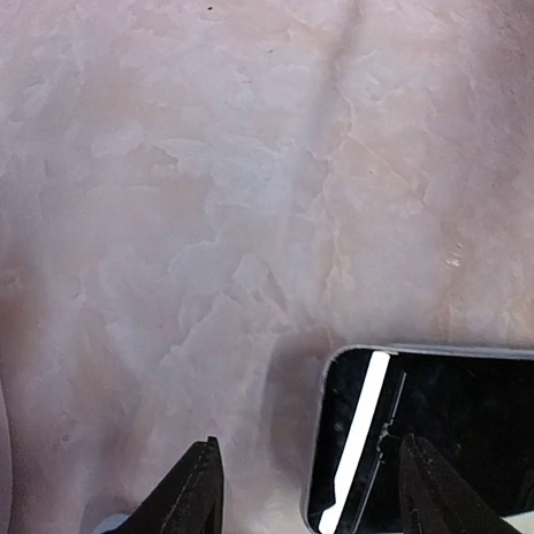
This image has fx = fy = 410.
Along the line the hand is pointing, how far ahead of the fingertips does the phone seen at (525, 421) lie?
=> Around 4.0 cm
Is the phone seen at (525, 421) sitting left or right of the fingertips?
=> Right
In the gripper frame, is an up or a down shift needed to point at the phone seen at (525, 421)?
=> Down
